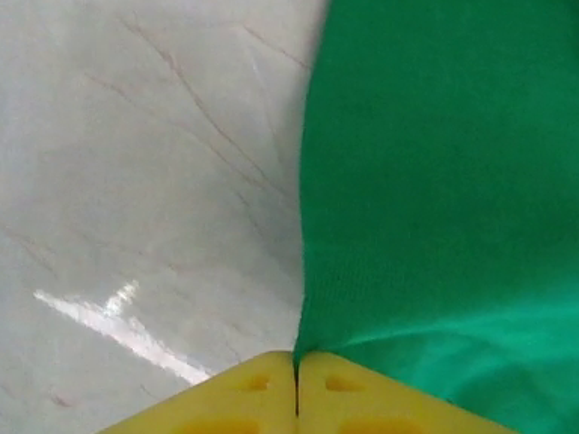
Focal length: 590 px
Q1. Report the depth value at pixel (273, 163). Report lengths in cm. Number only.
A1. 14.9

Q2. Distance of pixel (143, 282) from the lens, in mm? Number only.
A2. 149

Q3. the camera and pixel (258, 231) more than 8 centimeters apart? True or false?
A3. true

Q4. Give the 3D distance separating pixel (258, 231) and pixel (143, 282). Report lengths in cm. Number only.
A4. 3.1

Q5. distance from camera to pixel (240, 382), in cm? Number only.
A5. 8.2

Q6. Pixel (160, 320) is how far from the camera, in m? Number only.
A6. 0.153

